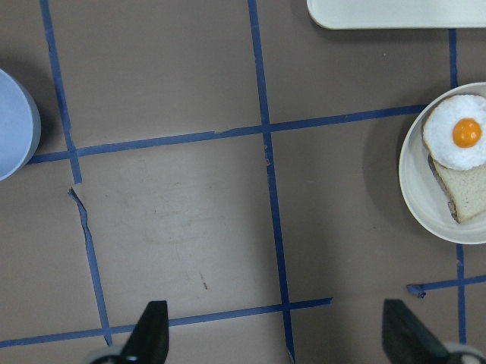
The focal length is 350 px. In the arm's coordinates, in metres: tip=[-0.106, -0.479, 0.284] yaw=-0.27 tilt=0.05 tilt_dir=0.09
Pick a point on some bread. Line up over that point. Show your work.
Bread: pixel (465, 186)
Where the gripper would land: (246, 206)
Error right in the image ≈ 0.273 m
Error up in the image ≈ 0.022 m
Image right, in the arm's axes = (cos(yaw), sin(yaw)) = (cos(-0.27), sin(-0.27)) = (0.964, -0.267)
Image up, in the arm's axes = (-sin(yaw), cos(yaw)) = (0.267, 0.964)
Move = error right · image right + error up · image up = 0.273 · (0.964, -0.267) + 0.022 · (0.267, 0.964) = (0.269, -0.052) m
Target = tip + move = (-0.106, -0.479) + (0.269, -0.052) = (0.163, -0.531) m
Distance to move = √(0.269² + (-0.052)²) = 0.274 m
Lined up to begin with (within 0.02 m)? 0.274 ≥ 0.02, so no
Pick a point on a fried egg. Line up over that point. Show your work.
Fried egg: pixel (454, 128)
Where the gripper would land: (246, 206)
Error right in the image ≈ 0.248 m
Error up in the image ≈ 0.093 m
Image right, in the arm's axes = (cos(yaw), sin(yaw)) = (cos(-0.27), sin(-0.27)) = (0.964, -0.267)
Image up, in the arm's axes = (-sin(yaw), cos(yaw)) = (0.267, 0.964)
Move = error right · image right + error up · image up = 0.248 · (0.964, -0.267) + 0.093 · (0.267, 0.964) = (0.264, 0.023) m
Target = tip + move = (-0.106, -0.479) + (0.264, 0.023) = (0.158, -0.456) m
Distance to move = √(0.264² + 0.023²) = 0.265 m
Lined up to begin with (within 0.02 m)? 0.265 ≥ 0.02, so no
